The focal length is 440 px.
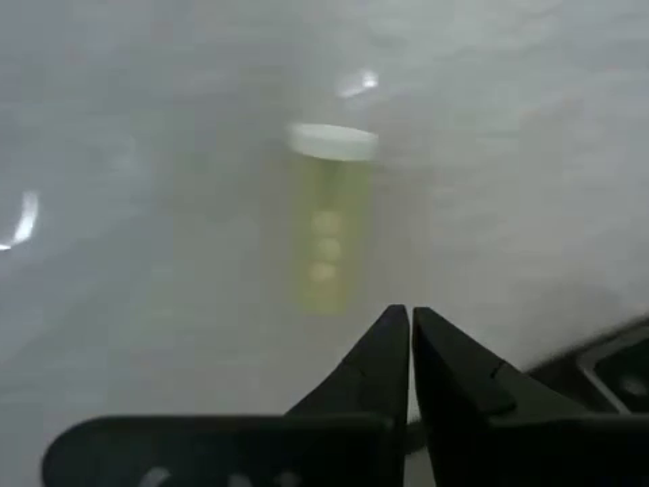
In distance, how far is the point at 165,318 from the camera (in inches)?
6.78

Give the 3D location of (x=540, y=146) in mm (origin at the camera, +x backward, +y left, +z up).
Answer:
(-160, -83, 37)

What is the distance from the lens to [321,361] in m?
0.188

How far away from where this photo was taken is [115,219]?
155 mm

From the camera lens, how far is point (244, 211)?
15.9 cm

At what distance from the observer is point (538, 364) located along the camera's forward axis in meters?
0.201

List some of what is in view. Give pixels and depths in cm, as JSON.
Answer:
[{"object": "pale medicine bottle", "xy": [327, 215], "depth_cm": 16.2}]

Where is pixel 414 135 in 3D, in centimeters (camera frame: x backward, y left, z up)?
(-15.4, -3.2, 3.8)

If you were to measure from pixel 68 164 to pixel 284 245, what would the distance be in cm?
7.3

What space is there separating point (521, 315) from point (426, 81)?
0.367 ft

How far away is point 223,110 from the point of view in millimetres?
145

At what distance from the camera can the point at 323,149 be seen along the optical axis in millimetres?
153

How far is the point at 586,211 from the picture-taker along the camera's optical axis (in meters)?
0.173

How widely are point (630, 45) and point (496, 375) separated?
0.496 feet

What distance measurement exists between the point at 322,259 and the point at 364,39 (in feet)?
0.256
